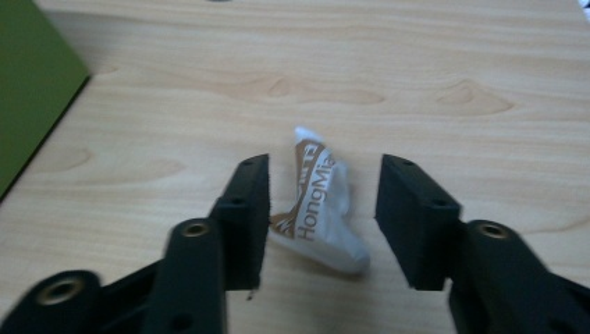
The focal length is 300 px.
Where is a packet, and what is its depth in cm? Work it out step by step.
Position in the image: (311, 230)
Opposite edges: (314, 259), (341, 161)
Apparent size = √((341 - 314)² + (259 - 161)²) = 102 px
Physical size ≈ 4.0 cm
Distance = focal length × physical size / apparent size = 300 × 4.0 / 102 = 11.8 cm
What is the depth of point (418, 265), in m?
0.08
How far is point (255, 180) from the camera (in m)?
0.09
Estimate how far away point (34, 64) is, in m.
0.15
